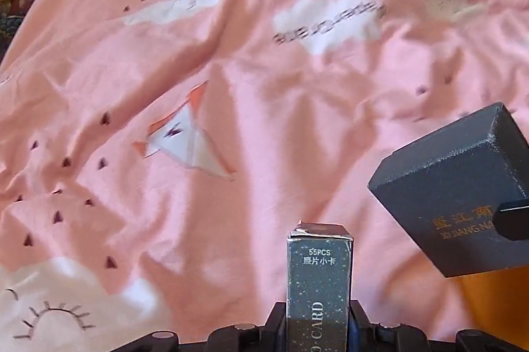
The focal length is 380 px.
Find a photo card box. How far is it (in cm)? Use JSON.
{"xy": [318, 317], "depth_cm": 13.5}
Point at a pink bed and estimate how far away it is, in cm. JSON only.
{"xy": [269, 87], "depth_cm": 40.6}
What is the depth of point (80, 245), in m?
0.277
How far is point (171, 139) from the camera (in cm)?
35.1
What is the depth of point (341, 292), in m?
0.134
